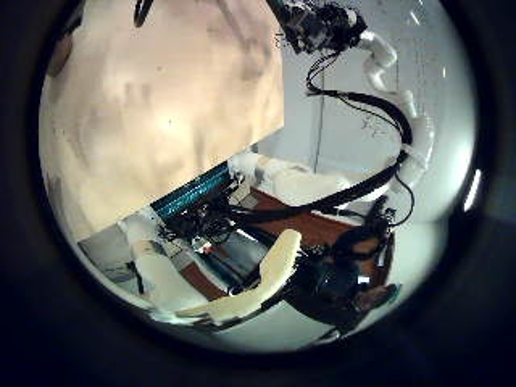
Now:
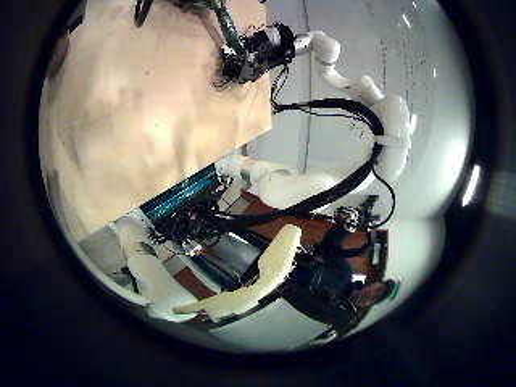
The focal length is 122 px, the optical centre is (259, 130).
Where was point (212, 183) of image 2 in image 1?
[224, 180]
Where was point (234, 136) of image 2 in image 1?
[249, 133]
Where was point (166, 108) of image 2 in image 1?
[180, 104]
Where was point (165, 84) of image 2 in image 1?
[178, 79]
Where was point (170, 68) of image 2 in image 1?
[183, 62]
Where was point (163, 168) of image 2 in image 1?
[175, 166]
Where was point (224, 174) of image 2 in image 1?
[237, 172]
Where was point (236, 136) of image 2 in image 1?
[251, 133]
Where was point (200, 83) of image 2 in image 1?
[215, 77]
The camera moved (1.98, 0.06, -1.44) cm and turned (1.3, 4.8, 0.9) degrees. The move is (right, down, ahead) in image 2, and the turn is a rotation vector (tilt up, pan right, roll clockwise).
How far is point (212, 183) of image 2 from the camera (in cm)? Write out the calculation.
Same point in image 1: (224, 180)
Lens distortion: too large to triangulate
Estimated depth ≈ 46.3 cm
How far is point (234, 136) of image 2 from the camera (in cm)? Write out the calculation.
Same point in image 1: (249, 133)
Lens distortion: small
Corrected for the turn = (249, 133) rotated by (-1.3, -4.8, -0.9) degrees = (239, 136)
Disparity in x = 239 - 234 = 5 px, too small to triangulate
Estimated depth ≈ 49.4 cm
